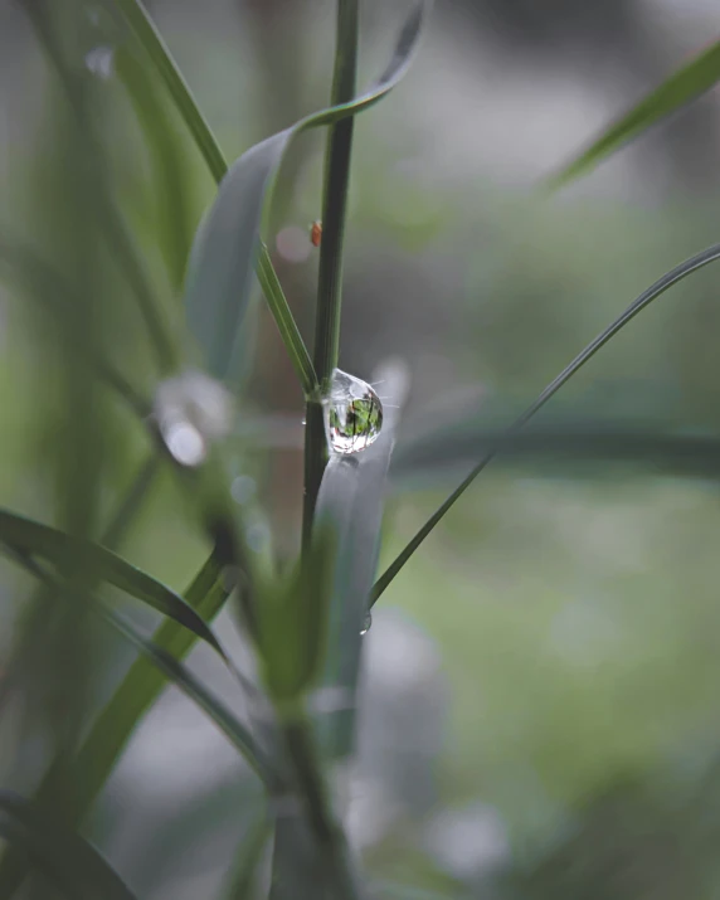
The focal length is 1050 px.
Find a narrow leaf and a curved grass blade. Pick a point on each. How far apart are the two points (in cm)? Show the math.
Narrow leaf: at (173, 676), depth ~ 6.5 cm
Curved grass blade: at (351, 565), depth ~ 6.1 cm
Offset in the image plane ~ 1.3 cm
Depth offset = 6.5 - 6.1 = 0.4 cm
Distance = sqrt(offset in the image plane**2 + depth offset**2) = sqrt(1.3**2 + 0.4**2) = 1.4 cm
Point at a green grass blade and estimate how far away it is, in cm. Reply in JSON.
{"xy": [160, 161], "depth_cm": 7.8}
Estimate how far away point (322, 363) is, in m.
0.064
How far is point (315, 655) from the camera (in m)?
0.057
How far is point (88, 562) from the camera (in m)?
0.062
